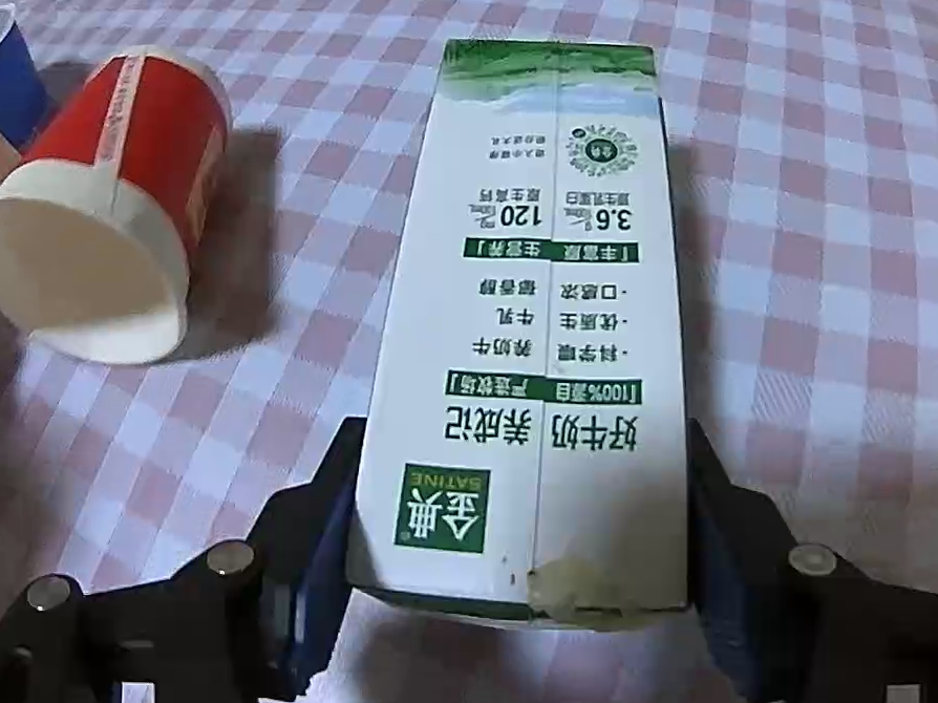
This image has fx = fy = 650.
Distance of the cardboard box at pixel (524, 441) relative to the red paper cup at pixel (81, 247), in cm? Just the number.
11.5
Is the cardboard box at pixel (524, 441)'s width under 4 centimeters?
No
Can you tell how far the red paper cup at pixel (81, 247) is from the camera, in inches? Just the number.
5.1
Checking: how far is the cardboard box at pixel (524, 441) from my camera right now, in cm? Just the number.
9.8
